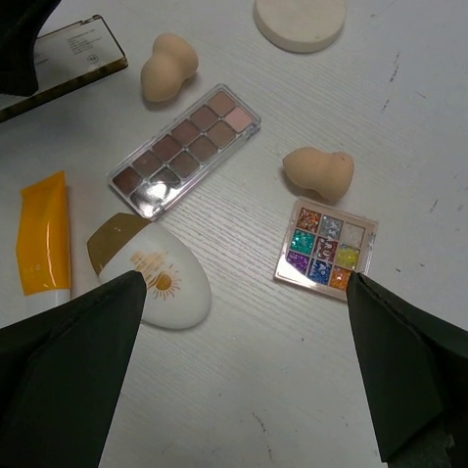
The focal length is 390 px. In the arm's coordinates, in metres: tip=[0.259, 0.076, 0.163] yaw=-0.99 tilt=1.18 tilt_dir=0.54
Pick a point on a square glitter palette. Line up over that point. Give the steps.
Square glitter palette: at (327, 245)
Spot straight below the gripper: (232, 315)
Error right in the picture ≈ 0.074 m
Error up in the picture ≈ 0.058 m
Picture right, in the arm's axes = (cos(yaw), sin(yaw)) = (cos(-0.99), sin(-0.99)) = (0.549, -0.836)
Picture up, in the arm's axes = (-sin(yaw), cos(yaw)) = (0.836, 0.549)
Move = error right * picture right + error up * picture up = 0.074 * (0.549, -0.836) + 0.058 * (0.836, 0.549) = (0.089, -0.030) m
Goal = tip + move = (0.259, 0.076) + (0.089, -0.030) = (0.348, 0.046) m
Length of the move = sqrt(0.089^2 + (-0.030)^2) = 0.094 m
Already lined up (within 0.02 m)? 0.094 >= 0.02, so no
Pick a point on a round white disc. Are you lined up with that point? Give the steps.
Round white disc: at (299, 24)
Spot straight below the gripper: (232, 315)
Error right in the picture ≈ 0.052 m
Error up in the picture ≈ 0.265 m
Picture right, in the arm's axes = (cos(yaw), sin(yaw)) = (cos(-0.99), sin(-0.99)) = (0.549, -0.836)
Picture up, in the arm's axes = (-sin(yaw), cos(yaw)) = (0.836, 0.549)
Move = error right * picture right + error up * picture up = 0.052 * (0.549, -0.836) + 0.265 * (0.836, 0.549) = (0.250, 0.102) m
Goal = tip + move = (0.259, 0.076) + (0.250, 0.102) = (0.509, 0.178) m
Length of the move = sqrt(0.250^2 + 0.102^2) = 0.270 m
Lined up (within 0.02 m)? 0.270 >= 0.02, so no
